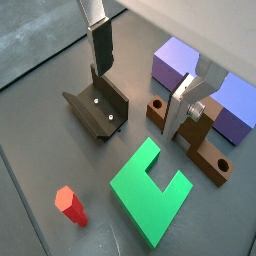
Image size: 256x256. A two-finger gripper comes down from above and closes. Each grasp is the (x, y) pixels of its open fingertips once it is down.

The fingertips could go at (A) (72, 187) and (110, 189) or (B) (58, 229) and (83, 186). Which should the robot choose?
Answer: B

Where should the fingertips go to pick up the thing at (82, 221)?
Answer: [[58, 225], [82, 189]]

